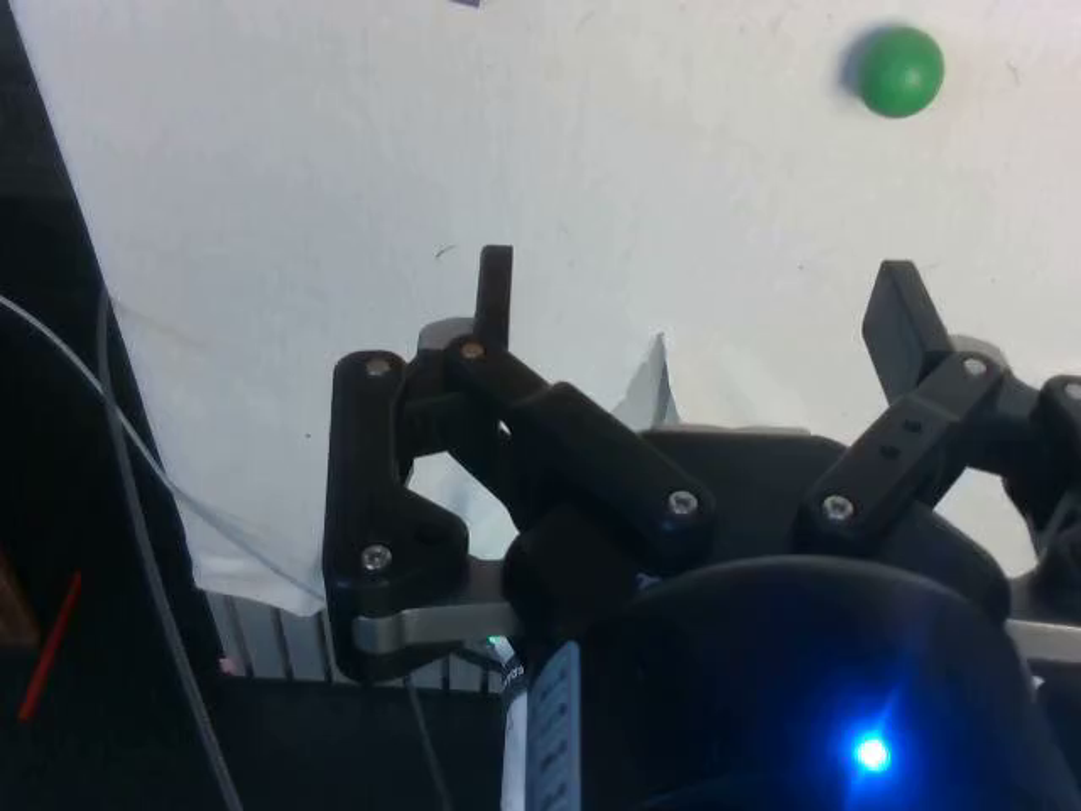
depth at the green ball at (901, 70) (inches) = 20
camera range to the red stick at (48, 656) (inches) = 63
